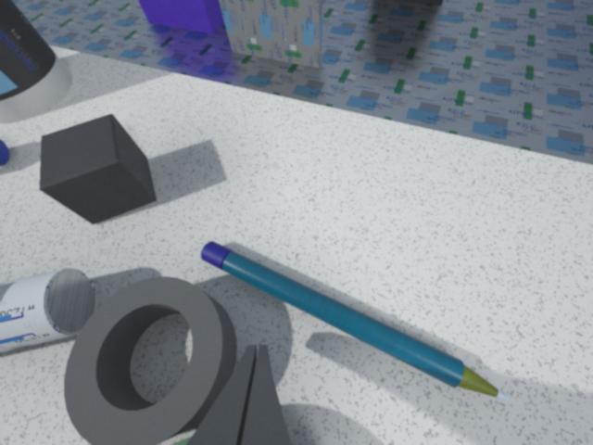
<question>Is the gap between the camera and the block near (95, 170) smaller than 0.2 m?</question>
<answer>yes</answer>
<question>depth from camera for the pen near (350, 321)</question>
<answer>0.101 m</answer>
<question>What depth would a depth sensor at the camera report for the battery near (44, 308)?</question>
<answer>0.096 m</answer>
